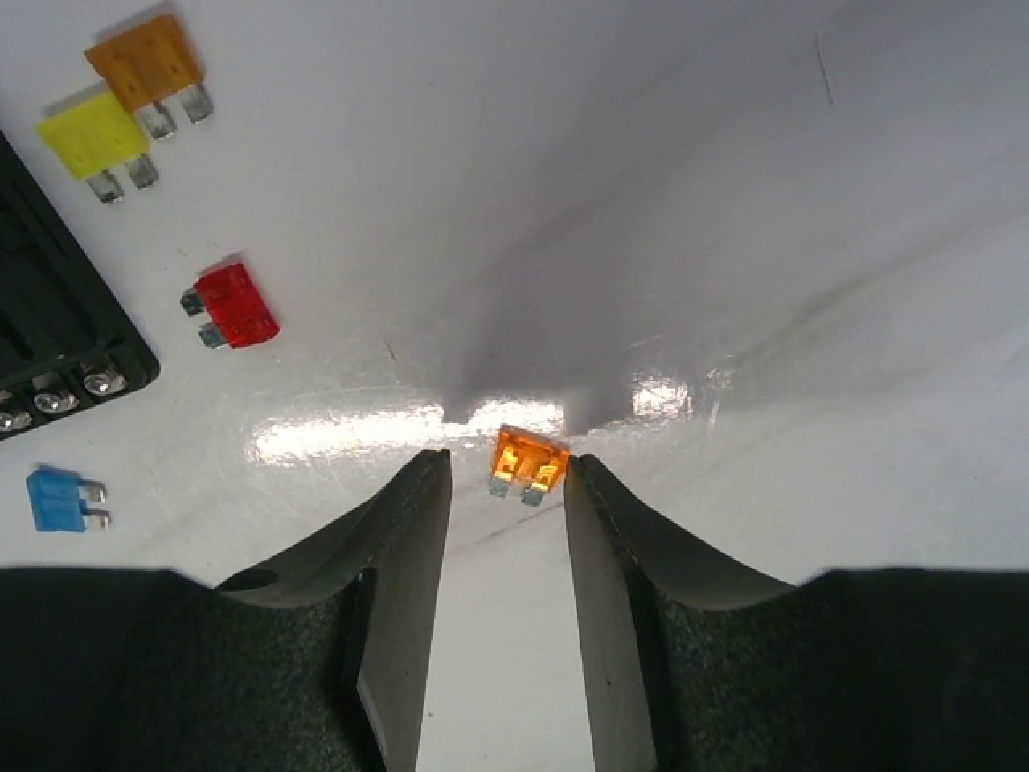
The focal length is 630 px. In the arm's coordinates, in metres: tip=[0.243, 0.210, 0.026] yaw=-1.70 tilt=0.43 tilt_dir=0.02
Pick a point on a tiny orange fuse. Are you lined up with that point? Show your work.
Tiny orange fuse: pixel (531, 462)
Where the gripper would land: (501, 434)
Offset right in the image ≈ 0.008 m
Offset up in the image ≈ -0.007 m
Image right, in the arm's axes = (cos(yaw), sin(yaw)) = (cos(-1.70), sin(-1.70)) = (-0.129, -0.992)
Image up, in the arm's axes = (-sin(yaw), cos(yaw)) = (0.992, -0.129)
Move = offset right · image right + offset up · image up = 0.008 · (-0.129, -0.992) + (-0.007) · (0.992, -0.129) = (-0.008, -0.007) m
Target = tip + move = (0.243, 0.210) + (-0.008, -0.007) = (0.235, 0.203) m
Length of the move = √((-0.008)² + (-0.007)²) = 0.011 m
Lined up (within 0.02 m)? 0.011 < 0.02, so yes
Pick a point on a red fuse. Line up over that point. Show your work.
Red fuse: pixel (241, 322)
Where the gripper would land: (501, 434)
Offset right in the image ≈ -0.060 m
Offset up in the image ≈ 0.032 m
Image right, in the arm's axes = (cos(yaw), sin(yaw)) = (cos(-1.70), sin(-1.70)) = (-0.129, -0.992)
Image up, in the arm's axes = (-sin(yaw), cos(yaw)) = (0.992, -0.129)
Move = offset right · image right + offset up · image up = -0.060 · (-0.129, -0.992) + 0.032 · (0.992, -0.129) = (0.039, 0.055) m
Target = tip + move = (0.243, 0.210) + (0.039, 0.055) = (0.282, 0.265) m
Length of the move = √(0.039² + 0.055²) = 0.067 m
Already lined up (within 0.02 m)? 0.067 ≥ 0.02, so no
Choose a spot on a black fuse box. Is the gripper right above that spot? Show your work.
Black fuse box: pixel (73, 353)
Where the gripper would land: (501, 434)
Offset right in the image ≈ -0.092 m
Offset up in the image ≈ 0.029 m
Image right, in the arm's axes = (cos(yaw), sin(yaw)) = (cos(-1.70), sin(-1.70)) = (-0.129, -0.992)
Image up, in the arm's axes = (-sin(yaw), cos(yaw)) = (0.992, -0.129)
Move = offset right · image right + offset up · image up = -0.092 · (-0.129, -0.992) + 0.029 · (0.992, -0.129) = (0.041, 0.088) m
Target = tip + move = (0.243, 0.210) + (0.041, 0.088) = (0.284, 0.298) m
Length of the move = √(0.041² + 0.088²) = 0.097 m
Lined up (within 0.02 m)? 0.097 ≥ 0.02, so no
